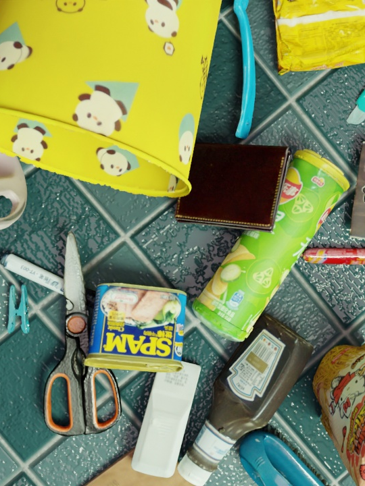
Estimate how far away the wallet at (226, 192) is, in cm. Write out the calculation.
Opposite edges: (178, 199), (279, 199)
Actual size across the view: about 11.0 cm
Size in the image = 279 - 178 = 101 px
Focal length: about 620 px
Depth = focal length * actual size / size in the image = 620 * 11.0 / 101 = 67.5 cm
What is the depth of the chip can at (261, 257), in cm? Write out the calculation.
Opposite edges: (328, 160), (211, 330)
Actual size across the view: about 22.8 cm
Size in the image = sqrt((328 - 211)^2 + (330 - 160)^2) = 206 px
Depth = focal length * actual size / size in the image = 620 * 22.8 / 206 = 68.6 cm
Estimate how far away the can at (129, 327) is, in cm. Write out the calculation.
Opposite edges: (90, 327), (184, 327)
Actual size across the view: about 10.1 cm
Size in the image = 184 - 90 = 94 px
Depth = focal length * actual size / size in the image = 620 * 10.1 / 94 = 66.6 cm
